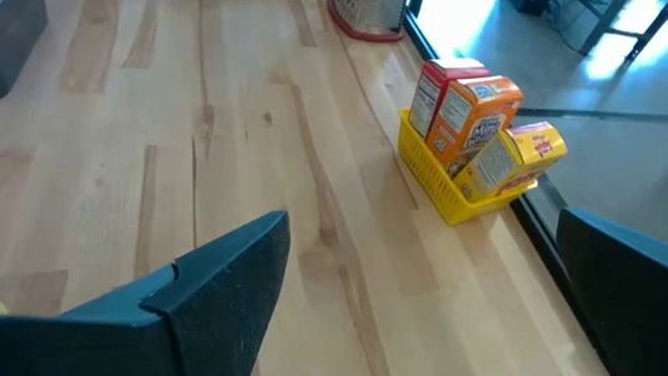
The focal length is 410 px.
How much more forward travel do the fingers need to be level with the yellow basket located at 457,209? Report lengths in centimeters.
29.5 centimeters

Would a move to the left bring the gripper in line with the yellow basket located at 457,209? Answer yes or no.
no

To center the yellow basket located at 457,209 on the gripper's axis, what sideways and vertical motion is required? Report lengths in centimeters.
5.6 centimeters right / 14.7 centimeters down

